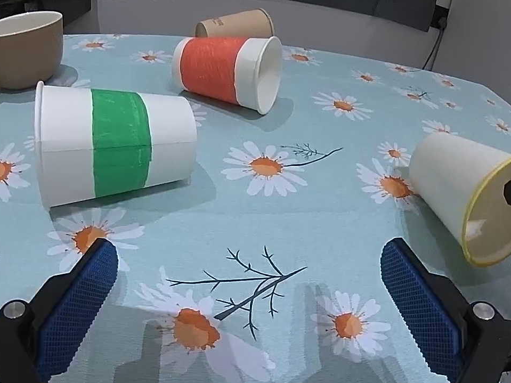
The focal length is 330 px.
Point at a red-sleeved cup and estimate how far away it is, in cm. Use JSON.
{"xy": [232, 70], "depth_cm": 27.0}
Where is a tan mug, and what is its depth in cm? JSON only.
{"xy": [22, 46], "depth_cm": 25.1}
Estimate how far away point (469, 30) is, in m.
0.894
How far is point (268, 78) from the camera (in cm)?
32.3
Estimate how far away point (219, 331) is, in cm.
13.2
